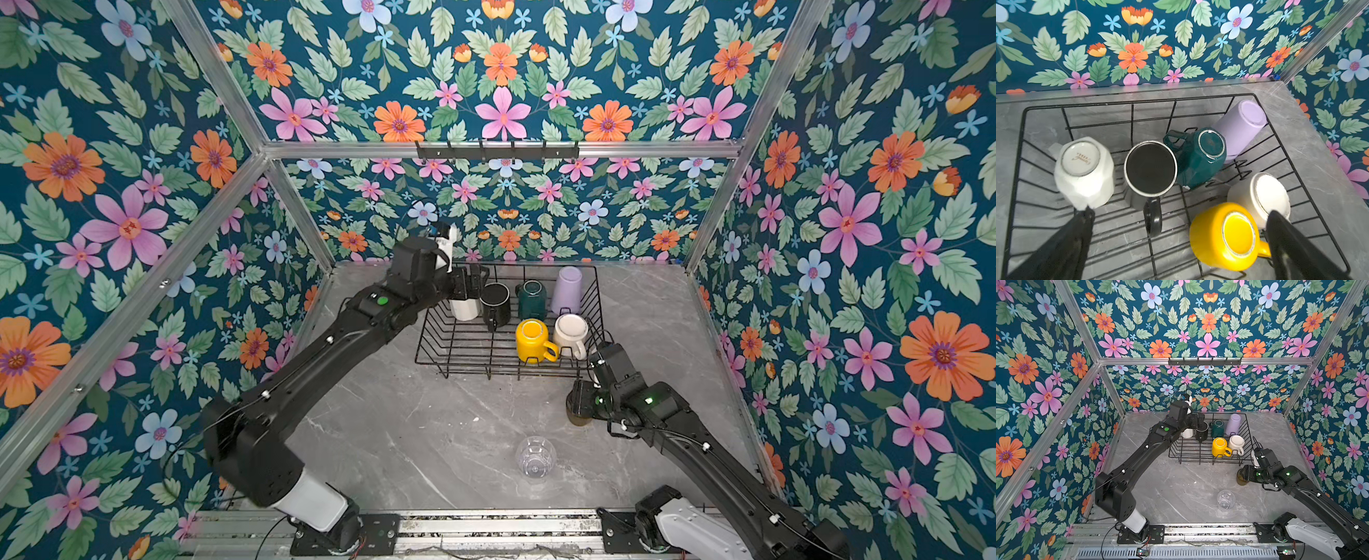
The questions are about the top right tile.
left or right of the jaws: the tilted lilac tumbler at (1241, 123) right
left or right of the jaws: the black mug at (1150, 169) left
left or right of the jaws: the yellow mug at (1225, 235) right
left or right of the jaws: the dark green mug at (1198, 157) right
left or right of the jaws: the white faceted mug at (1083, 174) left
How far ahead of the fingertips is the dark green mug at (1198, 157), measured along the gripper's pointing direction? ~0.177 m
